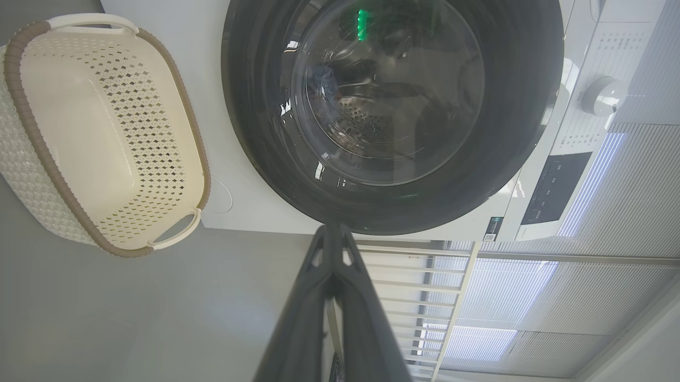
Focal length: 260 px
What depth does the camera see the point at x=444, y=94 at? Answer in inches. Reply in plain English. Close to 15.7 inches.
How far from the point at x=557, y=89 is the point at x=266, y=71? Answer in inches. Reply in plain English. The distance is about 15.1 inches.
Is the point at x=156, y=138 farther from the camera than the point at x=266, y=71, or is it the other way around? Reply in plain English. That's the point at x=156, y=138.
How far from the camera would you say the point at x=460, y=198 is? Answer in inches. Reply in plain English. Roughly 16.6 inches.
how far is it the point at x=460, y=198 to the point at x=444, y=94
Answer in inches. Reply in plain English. Roughly 6.6 inches.
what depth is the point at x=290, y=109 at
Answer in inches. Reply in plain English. Close to 16.6 inches.
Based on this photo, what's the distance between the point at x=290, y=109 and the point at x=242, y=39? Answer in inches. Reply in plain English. The distance is about 4.6 inches.
